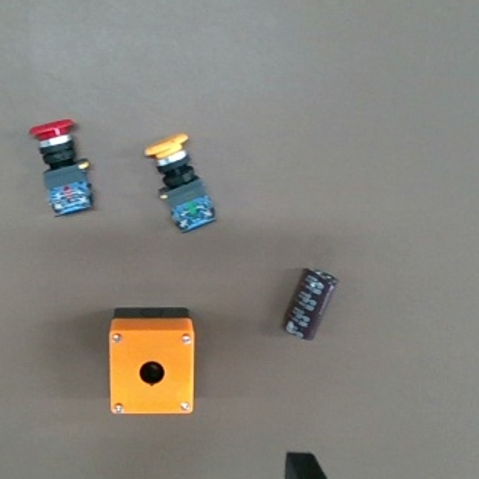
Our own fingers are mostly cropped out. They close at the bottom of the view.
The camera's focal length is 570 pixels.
Q: Straight-line distance, gripper fingertips to the red-capped button, in mm? Tell me briefly.
A: The red-capped button lies roughly 356 millimeters from the fingertips.
